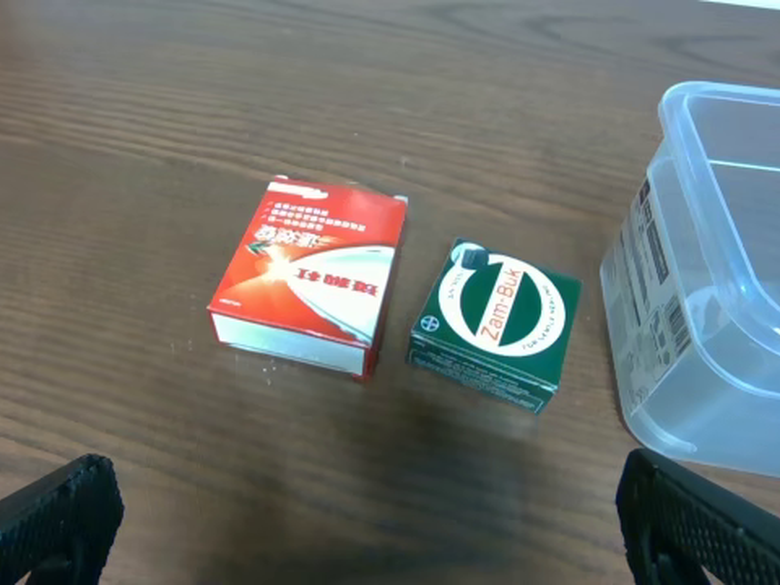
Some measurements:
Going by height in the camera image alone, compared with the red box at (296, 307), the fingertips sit lower.
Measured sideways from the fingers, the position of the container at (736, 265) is 11.2 centimeters right.
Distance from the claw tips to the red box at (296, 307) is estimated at 13.2 centimeters.
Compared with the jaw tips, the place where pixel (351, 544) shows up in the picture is lower.
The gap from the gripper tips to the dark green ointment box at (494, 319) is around 14.6 centimeters.
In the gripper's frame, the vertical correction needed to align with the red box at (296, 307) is 3.1 centimeters down.
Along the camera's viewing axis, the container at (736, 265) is 15.3 centimeters out.
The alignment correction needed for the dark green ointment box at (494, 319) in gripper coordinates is 6.0 centimeters right and 3.7 centimeters down.
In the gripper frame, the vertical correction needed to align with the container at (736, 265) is 1.2 centimeters up.
